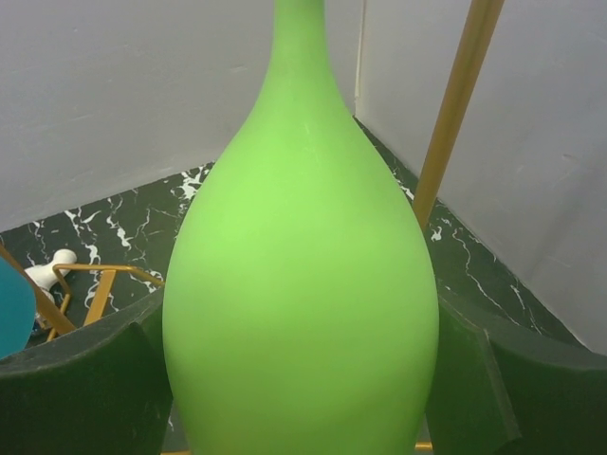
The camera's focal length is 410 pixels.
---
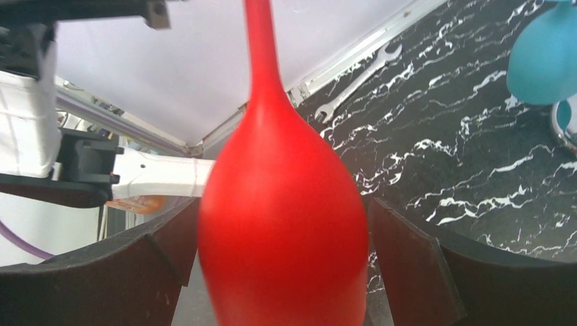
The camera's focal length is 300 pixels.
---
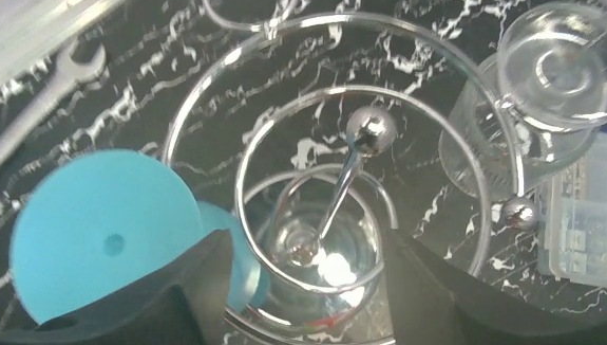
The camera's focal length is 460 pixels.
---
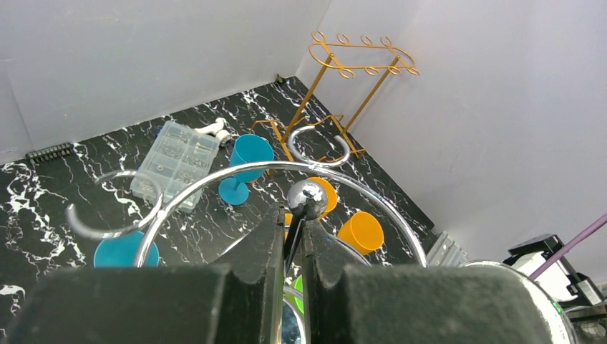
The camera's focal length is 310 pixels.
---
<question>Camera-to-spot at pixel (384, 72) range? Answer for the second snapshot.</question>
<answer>~60 cm</answer>
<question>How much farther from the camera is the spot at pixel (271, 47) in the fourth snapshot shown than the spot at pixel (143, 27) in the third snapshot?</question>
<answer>43 cm</answer>
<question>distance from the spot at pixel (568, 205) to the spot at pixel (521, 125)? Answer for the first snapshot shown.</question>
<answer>~8 cm</answer>
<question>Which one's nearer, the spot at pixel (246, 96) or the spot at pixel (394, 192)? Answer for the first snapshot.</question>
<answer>the spot at pixel (394, 192)</answer>
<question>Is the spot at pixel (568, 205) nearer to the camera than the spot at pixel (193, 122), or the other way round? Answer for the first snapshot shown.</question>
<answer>the spot at pixel (568, 205)</answer>
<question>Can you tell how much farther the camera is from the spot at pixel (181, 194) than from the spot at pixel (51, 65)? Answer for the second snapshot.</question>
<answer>~19 cm</answer>
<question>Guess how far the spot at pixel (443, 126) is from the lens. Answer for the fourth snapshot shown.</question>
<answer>~85 cm</answer>
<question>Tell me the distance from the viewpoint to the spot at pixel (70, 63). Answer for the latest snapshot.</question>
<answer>~52 cm</answer>
